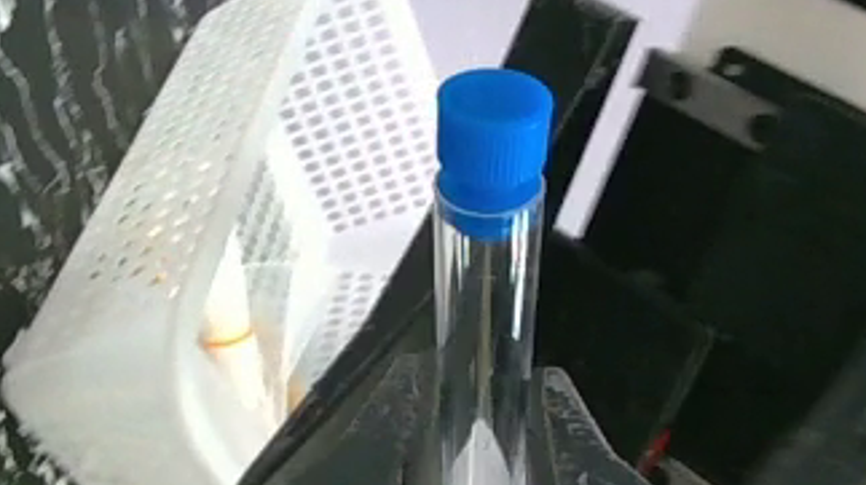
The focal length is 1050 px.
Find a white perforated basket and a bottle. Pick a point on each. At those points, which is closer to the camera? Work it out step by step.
White perforated basket: at (234, 164), depth ≈ 38.1 cm
Bottle: at (494, 111), depth ≈ 11.2 cm
Compare the depths: 11.2 < 38.1
Answer: bottle
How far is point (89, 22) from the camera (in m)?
0.48
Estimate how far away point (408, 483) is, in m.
0.10
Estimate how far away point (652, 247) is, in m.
0.22
